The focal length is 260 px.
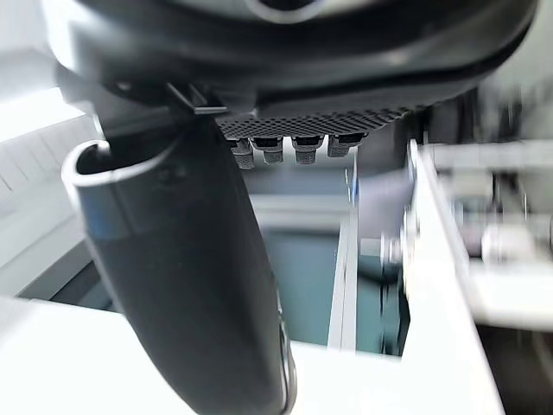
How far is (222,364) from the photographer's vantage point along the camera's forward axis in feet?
0.24

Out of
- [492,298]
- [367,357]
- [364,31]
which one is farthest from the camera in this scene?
[367,357]

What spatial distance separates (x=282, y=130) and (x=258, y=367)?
0.07 meters

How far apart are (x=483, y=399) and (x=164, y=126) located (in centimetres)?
50.7

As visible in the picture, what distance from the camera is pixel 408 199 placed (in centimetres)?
106.7

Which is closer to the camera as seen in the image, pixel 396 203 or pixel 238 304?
pixel 238 304

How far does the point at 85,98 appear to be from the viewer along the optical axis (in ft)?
0.17

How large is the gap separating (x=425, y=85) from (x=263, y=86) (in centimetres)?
3.3

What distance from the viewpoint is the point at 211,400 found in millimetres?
78

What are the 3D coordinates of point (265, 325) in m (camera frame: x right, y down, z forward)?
(-0.005, 0.033, 0.077)

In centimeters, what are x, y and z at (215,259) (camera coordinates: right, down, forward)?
(-1.5, 1.1, 6.0)

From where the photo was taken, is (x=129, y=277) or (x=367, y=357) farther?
(x=367, y=357)

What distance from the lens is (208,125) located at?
0.06 metres

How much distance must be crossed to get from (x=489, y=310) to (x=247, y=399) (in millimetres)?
583

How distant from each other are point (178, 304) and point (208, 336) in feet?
0.04

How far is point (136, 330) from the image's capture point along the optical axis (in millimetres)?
64

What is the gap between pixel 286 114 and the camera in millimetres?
67

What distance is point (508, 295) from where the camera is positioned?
50.6 centimetres

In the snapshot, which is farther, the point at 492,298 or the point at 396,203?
the point at 396,203

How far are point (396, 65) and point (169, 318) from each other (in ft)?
0.23

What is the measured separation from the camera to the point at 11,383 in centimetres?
90.9

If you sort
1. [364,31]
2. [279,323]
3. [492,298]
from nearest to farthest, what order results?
[364,31] < [279,323] < [492,298]

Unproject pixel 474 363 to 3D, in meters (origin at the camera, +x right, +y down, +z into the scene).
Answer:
(0.293, 0.227, 0.392)
